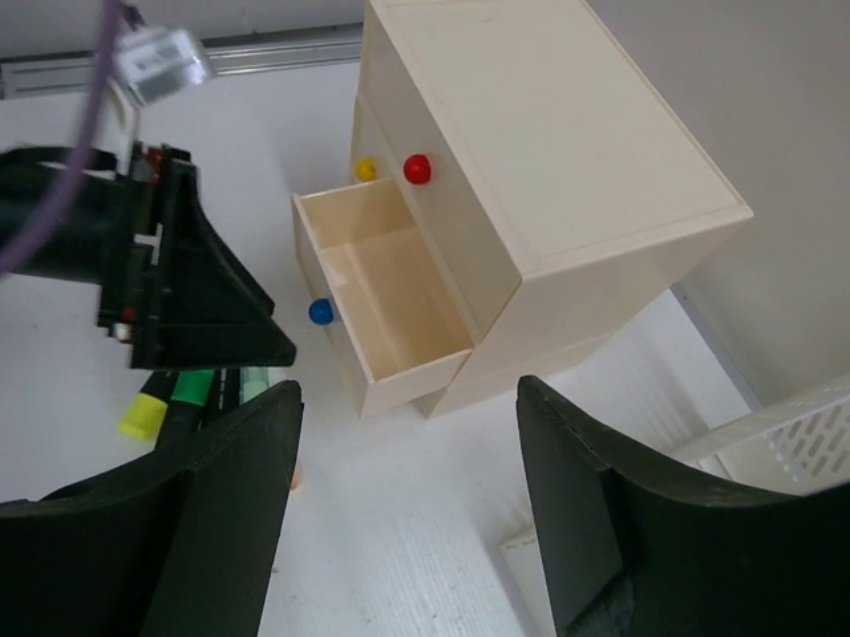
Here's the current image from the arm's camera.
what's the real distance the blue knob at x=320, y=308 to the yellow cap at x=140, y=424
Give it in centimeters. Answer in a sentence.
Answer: The vector from the blue knob at x=320, y=308 to the yellow cap at x=140, y=424 has a length of 18.0 centimeters.
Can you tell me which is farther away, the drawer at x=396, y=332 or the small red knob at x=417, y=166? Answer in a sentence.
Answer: Of the drawer at x=396, y=332 and the small red knob at x=417, y=166, the more remote from the camera is the drawer.
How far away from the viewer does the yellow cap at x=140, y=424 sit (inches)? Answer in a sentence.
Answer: The distance from the camera to the yellow cap at x=140, y=424 is 15.9 inches.
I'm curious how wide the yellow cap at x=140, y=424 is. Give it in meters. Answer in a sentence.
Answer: The width of the yellow cap at x=140, y=424 is 0.028 meters.
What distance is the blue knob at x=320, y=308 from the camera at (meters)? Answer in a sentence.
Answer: From where the picture was taken, the blue knob at x=320, y=308 is about 0.359 meters away.
